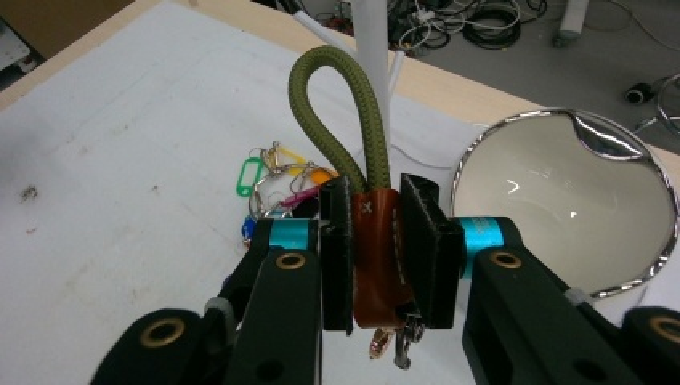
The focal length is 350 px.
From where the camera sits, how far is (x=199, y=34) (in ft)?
1.688

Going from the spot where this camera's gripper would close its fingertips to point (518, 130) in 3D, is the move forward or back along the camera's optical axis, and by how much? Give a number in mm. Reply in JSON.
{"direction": "forward", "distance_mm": 132}

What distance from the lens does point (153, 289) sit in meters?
0.320

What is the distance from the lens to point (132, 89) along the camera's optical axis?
47.1cm

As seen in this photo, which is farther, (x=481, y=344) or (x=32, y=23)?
(x=32, y=23)

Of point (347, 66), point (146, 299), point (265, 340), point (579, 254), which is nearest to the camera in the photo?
point (265, 340)

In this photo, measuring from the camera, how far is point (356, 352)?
0.897 feet

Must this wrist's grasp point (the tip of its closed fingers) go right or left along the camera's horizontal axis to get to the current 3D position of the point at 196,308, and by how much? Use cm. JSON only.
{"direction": "left", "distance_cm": 13.5}

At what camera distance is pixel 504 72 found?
127.3 centimetres

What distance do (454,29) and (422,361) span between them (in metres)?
1.457

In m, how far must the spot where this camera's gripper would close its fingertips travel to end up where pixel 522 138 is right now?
0.190

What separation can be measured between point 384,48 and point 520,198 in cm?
16.7

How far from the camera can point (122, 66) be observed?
0.501 meters

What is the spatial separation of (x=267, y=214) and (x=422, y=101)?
21.9 cm

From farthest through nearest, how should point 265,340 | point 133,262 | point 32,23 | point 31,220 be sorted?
point 32,23
point 31,220
point 133,262
point 265,340

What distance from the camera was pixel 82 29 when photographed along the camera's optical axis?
1.618 meters

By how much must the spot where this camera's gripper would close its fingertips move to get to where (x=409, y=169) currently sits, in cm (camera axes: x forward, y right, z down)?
(22.2, 5.8, -2.8)

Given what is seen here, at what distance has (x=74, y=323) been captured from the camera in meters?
0.313

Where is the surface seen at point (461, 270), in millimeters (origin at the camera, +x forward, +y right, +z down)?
(79, 27, 18)

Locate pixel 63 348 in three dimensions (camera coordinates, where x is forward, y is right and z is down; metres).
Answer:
(0.302, -0.242, 0.137)

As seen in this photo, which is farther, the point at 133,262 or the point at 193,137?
the point at 193,137

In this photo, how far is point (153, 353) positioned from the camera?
5.1cm

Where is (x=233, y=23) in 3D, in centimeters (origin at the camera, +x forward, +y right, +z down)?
(53.0, -16.3, -25.8)

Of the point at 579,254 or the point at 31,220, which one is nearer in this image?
the point at 579,254

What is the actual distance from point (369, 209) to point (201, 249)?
0.903 feet

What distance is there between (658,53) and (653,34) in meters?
0.106

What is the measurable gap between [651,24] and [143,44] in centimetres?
169.3
